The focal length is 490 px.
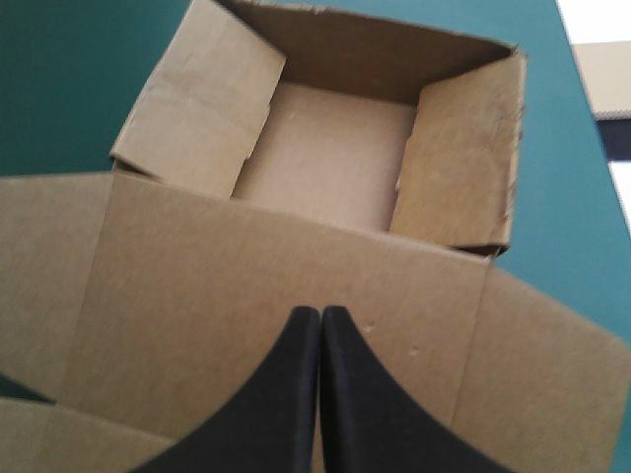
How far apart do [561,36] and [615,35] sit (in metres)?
0.088

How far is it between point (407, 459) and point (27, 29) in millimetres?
588

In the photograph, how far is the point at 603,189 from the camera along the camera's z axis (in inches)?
16.47

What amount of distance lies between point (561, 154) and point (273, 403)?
1.386ft

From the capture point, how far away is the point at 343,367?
8.9 centimetres

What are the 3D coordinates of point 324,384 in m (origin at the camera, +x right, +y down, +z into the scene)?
(0.002, 0.035, 0.100)

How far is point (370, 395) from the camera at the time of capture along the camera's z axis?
80 mm

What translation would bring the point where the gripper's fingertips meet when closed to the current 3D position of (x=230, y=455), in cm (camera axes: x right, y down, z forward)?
(-1.2, -0.2, -6.1)

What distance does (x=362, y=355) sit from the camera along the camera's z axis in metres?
0.095

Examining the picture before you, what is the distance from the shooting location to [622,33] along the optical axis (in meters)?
0.515

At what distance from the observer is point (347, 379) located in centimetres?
8.5

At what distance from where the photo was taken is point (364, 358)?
9.3 cm

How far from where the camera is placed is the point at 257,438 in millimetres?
67

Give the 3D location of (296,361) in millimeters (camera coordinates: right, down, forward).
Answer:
(-3, 27, 91)

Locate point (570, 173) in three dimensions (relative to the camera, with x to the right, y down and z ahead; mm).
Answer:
(222, -34, 427)

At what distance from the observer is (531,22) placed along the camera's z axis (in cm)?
48.2

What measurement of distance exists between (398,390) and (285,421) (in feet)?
0.067
